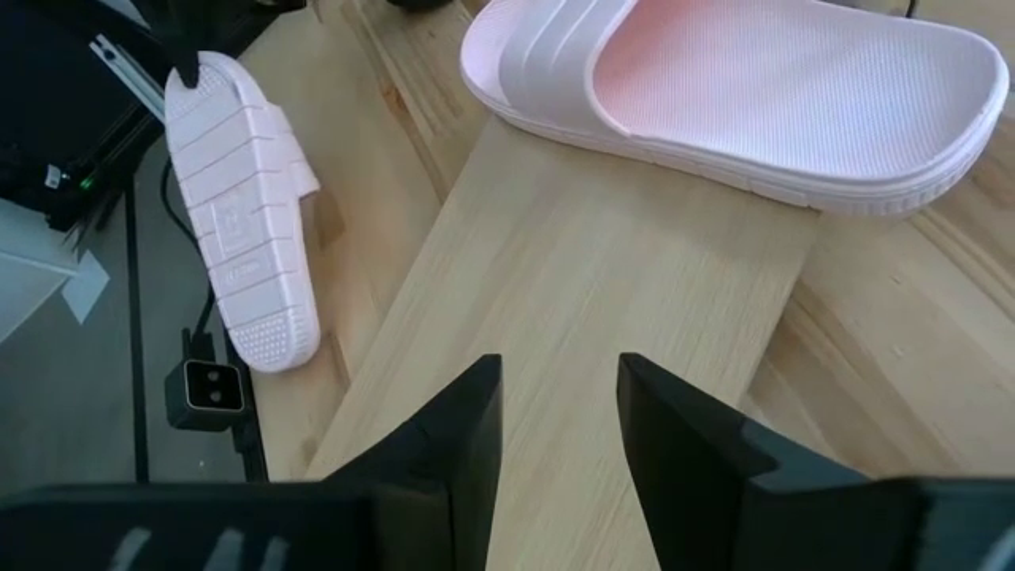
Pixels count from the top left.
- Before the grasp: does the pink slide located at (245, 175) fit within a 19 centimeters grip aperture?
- yes
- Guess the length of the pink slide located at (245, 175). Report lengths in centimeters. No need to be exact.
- 23 centimeters
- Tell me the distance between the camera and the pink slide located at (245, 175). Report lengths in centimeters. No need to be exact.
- 37 centimeters
